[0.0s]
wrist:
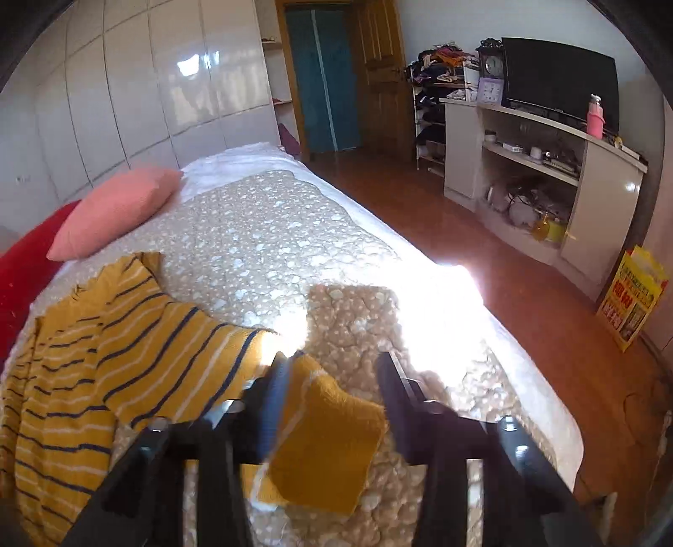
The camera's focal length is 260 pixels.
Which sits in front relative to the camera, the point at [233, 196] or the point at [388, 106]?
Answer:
The point at [233, 196].
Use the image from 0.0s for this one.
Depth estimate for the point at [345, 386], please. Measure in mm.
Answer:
The camera is 172 mm from the point at [345, 386].
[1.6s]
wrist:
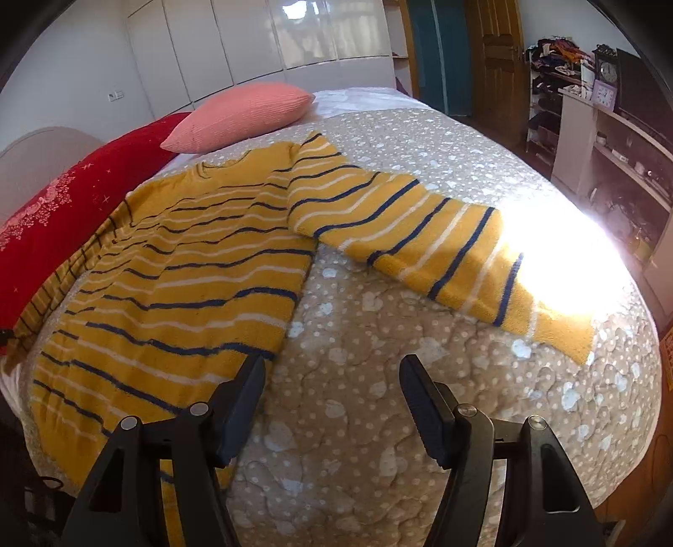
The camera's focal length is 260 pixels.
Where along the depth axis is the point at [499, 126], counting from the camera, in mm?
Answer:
About 1873 mm from the camera.
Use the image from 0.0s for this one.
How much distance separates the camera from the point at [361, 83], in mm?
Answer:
The depth is 2353 mm.
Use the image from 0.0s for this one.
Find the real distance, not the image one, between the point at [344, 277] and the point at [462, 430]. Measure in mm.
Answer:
The distance is about 204 mm.
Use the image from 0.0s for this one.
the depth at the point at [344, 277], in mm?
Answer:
Around 258 mm.
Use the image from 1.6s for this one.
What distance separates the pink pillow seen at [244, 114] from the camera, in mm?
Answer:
It's 498 mm away.
